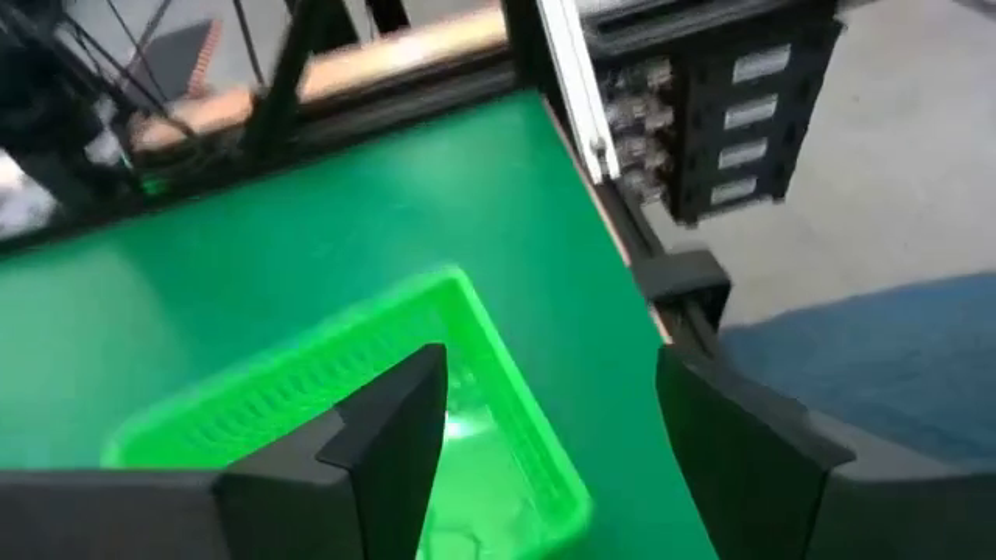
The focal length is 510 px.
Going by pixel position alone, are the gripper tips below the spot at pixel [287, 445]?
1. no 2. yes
1
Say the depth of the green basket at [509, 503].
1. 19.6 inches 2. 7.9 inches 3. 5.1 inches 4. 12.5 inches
2
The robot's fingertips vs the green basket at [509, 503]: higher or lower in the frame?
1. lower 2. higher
2
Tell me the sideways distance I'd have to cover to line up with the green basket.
Left by 0.3 inches
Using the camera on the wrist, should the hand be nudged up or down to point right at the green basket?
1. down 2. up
1
